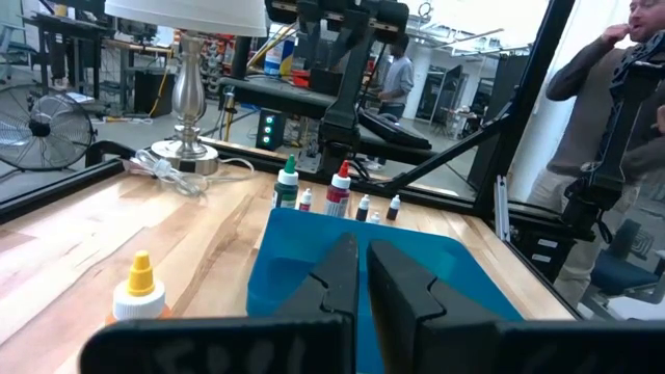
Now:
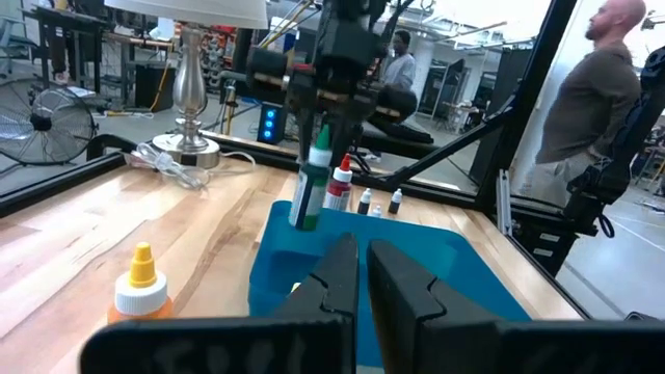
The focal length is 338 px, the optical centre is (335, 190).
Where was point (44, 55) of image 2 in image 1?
[43, 61]
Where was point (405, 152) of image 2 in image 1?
[404, 158]
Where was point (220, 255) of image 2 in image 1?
[219, 261]
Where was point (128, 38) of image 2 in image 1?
[127, 45]
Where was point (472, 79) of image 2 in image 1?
[469, 85]
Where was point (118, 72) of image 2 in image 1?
[118, 78]
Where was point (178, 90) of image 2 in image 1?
[177, 97]
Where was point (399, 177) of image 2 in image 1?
[397, 183]
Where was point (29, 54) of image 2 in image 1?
[28, 60]
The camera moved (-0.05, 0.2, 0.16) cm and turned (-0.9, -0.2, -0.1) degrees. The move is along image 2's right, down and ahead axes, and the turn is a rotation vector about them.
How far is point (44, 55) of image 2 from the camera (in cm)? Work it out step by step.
In image 1: (43, 61)
Lens distortion: small
Without the rotation = (43, 61) rotated by (0.9, 0.2, 0.1) degrees = (43, 55)
Disparity in x = 43 - 44 = -1 px, too small to triangulate
Depth ≈ 317.3 cm
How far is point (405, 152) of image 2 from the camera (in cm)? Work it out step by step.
In image 1: (404, 158)
Lens distortion: small
Without the rotation = (404, 158) rotated by (0.9, 0.2, 0.1) degrees = (405, 153)
Disparity in y = 153 - 152 = 1 px, too small to triangulate
Depth ≈ 92.2 cm
